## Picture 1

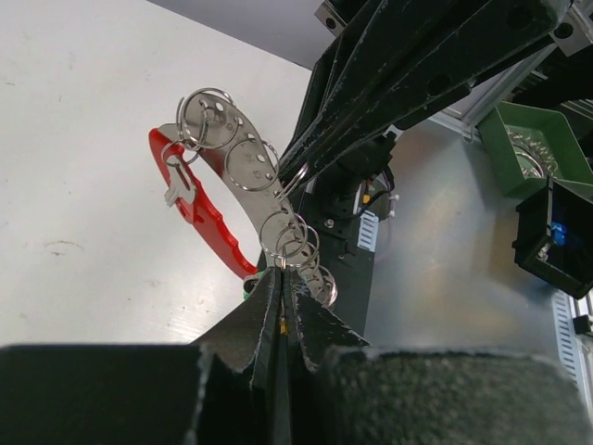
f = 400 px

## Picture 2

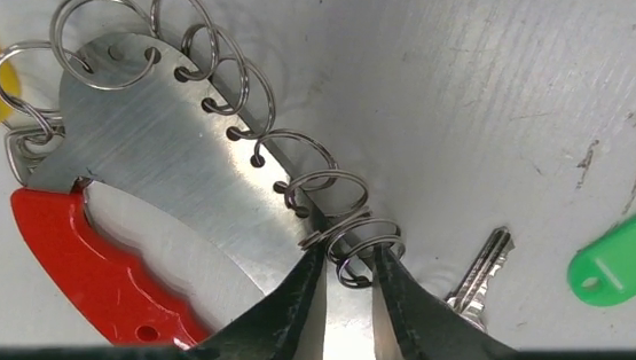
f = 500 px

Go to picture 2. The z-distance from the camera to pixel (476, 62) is thirteen centimetres.
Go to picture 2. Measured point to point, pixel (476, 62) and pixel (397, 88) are two centimetres apart.
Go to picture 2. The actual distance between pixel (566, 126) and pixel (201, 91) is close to ten centimetres.
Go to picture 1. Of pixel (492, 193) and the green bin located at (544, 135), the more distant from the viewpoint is the green bin located at (544, 135).
